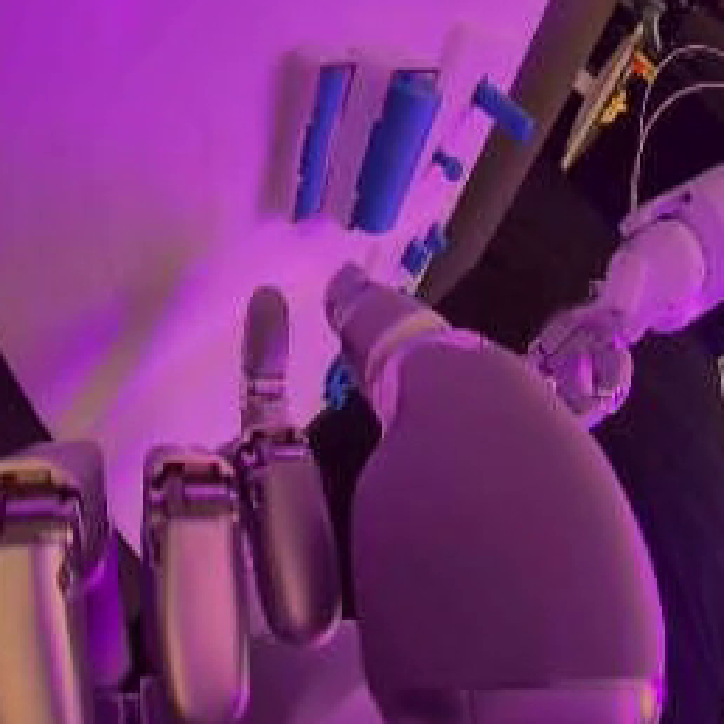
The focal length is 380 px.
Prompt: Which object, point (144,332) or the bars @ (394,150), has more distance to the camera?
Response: the bars @ (394,150)

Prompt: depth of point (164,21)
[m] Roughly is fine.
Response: 0.07 m

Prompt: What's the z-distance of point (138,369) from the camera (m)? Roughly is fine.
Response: 0.14 m

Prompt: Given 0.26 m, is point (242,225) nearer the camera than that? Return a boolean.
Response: true

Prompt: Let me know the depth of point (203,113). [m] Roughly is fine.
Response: 0.10 m

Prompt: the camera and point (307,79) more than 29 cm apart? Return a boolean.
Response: false

